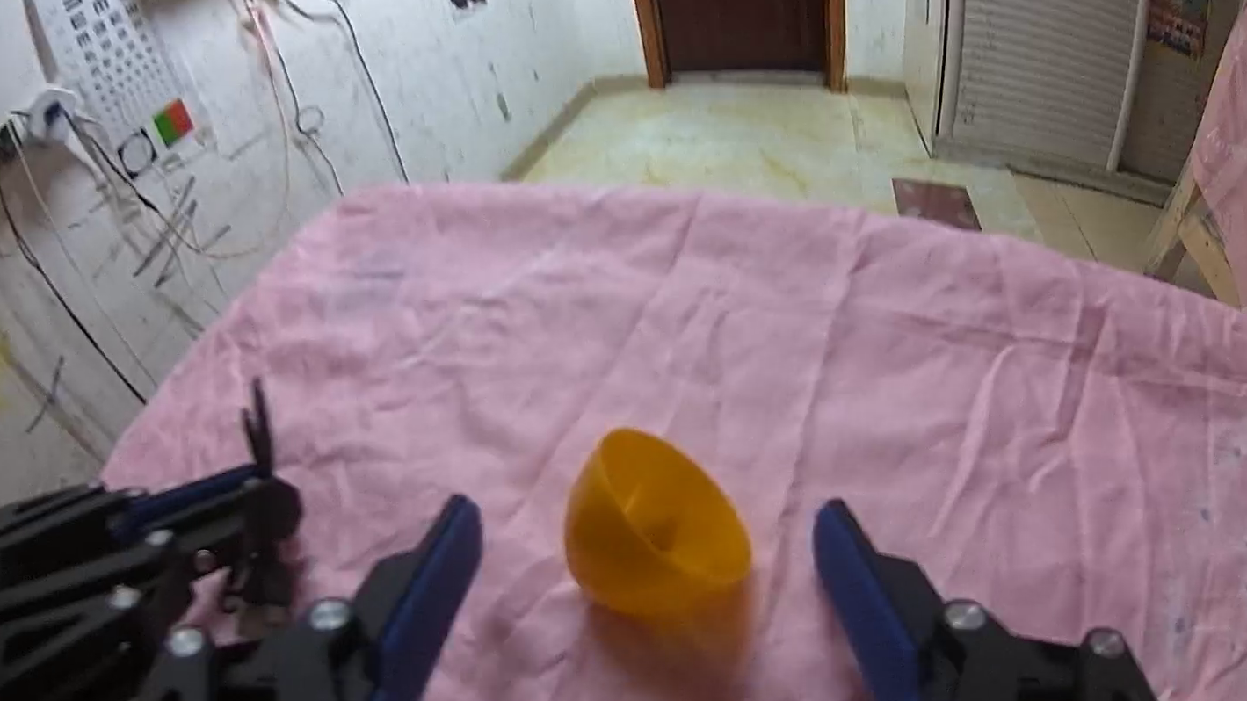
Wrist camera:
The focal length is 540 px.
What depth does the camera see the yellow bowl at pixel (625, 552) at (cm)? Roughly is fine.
~10 cm
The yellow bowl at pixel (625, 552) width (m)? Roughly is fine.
~0.04 m
